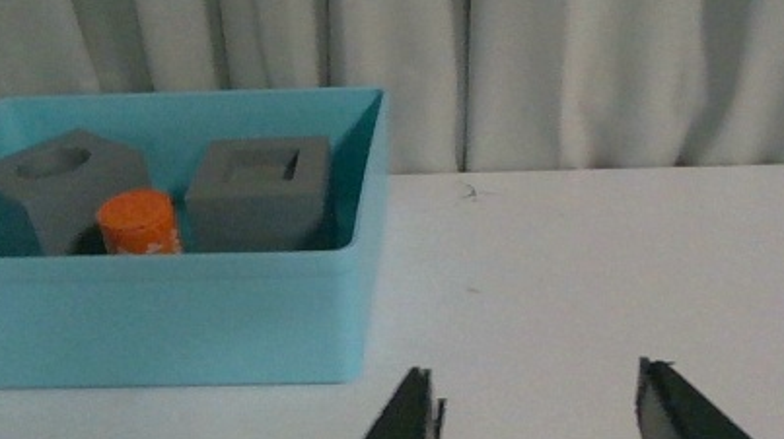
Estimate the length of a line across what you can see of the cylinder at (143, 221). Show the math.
Actual span ≈ 4.7 cm
Edge pixels: (98, 221), (176, 221)
Span in pixels = 176 - 98 = 78 px
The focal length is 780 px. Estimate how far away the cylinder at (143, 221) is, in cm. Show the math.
Distance from the camera = focal length · actual span / span in pixels = 780 · 4.7 / 78 = 47.0 cm
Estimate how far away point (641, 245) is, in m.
0.597
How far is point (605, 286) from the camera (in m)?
0.555
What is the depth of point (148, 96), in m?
0.613
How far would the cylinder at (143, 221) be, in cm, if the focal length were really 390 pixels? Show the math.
Distance from the camera = focal length · actual span / span in pixels = 390 · 4.7 / 78 = 23.5 cm
